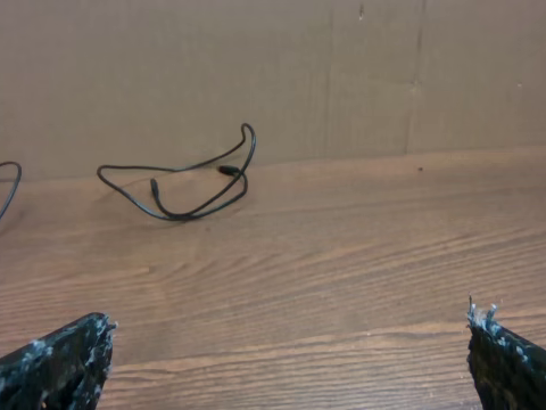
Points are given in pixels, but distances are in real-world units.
I'm wondering how far point (x=422, y=318) is from point (x=163, y=210). A rough figure will do.
34 centimetres
how far away is point (x=163, y=210) from the camera in this shot
A rough figure will do.
50 centimetres
Which is closer: point (x=330, y=133), point (x=422, y=318)?
point (x=422, y=318)
Camera-to-point (x=108, y=288) range? A rough figure will do.
37 centimetres
is point (x=32, y=268) behind point (x=433, y=166) depth-wise
Write 1 for yes and 0 for no.
0
Need depth of point (x=1, y=333) from the camera. A rough figure will do.
33 centimetres
